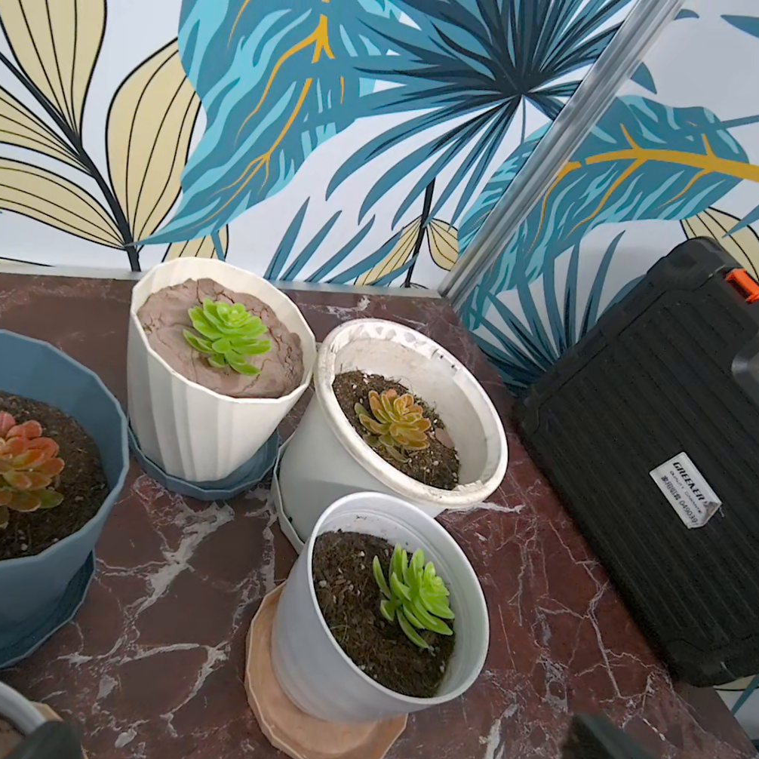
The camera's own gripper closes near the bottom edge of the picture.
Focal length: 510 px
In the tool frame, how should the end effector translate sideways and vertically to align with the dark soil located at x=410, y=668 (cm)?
5.5 cm to the right; 17.0 cm down
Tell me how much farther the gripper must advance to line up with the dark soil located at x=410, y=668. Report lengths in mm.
About 164 mm
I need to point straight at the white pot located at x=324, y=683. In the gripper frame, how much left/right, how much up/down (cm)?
0.2 cm to the right; 15.7 cm down
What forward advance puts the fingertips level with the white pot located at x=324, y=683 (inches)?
About 5.6 in
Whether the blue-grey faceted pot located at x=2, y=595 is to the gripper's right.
Nope
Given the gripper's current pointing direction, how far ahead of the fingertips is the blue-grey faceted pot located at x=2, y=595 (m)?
About 0.123 m
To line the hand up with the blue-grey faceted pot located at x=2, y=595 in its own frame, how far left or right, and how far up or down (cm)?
15.1 cm to the left; 7.7 cm down
